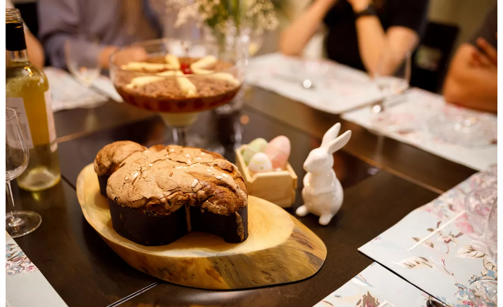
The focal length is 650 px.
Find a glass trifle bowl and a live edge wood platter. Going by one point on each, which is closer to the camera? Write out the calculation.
Glass trifle bowl: pixel (177, 78), depth ≈ 115.8 cm
Live edge wood platter: pixel (211, 252), depth ≈ 90.6 cm
Comparison: 90.6 < 115.8
Closer to the camera: live edge wood platter
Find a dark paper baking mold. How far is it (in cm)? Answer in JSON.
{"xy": [177, 224], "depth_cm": 92.2}
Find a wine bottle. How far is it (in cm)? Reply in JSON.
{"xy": [31, 108], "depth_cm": 104.2}
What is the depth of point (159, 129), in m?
1.375
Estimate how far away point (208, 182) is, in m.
0.906
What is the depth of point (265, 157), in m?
1.044
